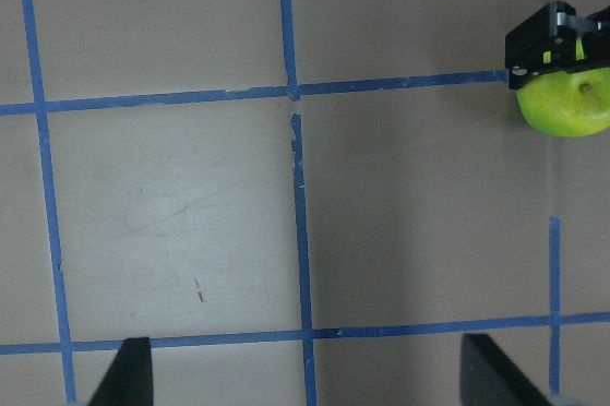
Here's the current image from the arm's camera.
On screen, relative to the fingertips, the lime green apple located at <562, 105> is higher.
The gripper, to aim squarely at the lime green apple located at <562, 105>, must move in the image up.
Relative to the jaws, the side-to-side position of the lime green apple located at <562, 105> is 22.4 centimeters to the right.
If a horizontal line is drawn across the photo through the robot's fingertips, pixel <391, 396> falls below it.
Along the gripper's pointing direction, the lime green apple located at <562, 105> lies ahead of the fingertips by 25.5 centimeters.
